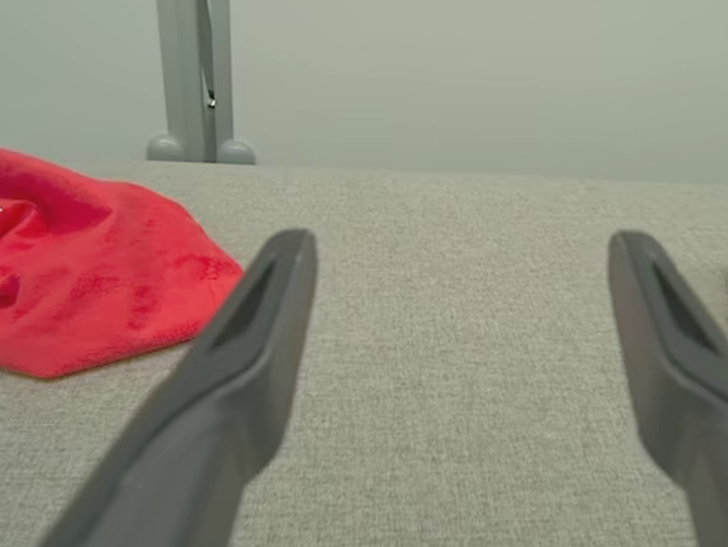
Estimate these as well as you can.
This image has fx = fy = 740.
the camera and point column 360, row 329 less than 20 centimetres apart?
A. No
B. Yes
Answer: A
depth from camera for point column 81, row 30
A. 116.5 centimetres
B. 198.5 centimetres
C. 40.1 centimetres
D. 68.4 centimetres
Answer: D
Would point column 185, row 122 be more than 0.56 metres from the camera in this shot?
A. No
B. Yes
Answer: B
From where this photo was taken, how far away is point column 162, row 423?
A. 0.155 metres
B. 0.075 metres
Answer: B
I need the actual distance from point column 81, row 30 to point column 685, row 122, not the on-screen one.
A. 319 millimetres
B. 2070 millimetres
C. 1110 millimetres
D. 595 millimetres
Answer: D
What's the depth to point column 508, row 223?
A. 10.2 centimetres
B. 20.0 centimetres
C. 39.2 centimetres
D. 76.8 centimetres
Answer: C
